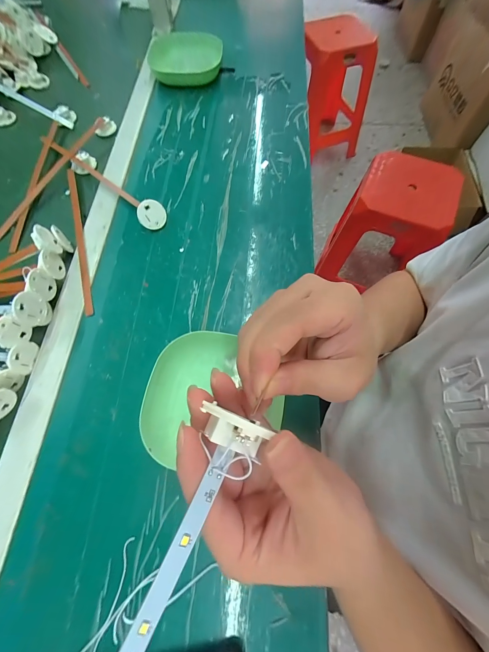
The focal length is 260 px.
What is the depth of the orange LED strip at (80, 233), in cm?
38.6
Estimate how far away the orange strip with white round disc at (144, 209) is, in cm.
41.2
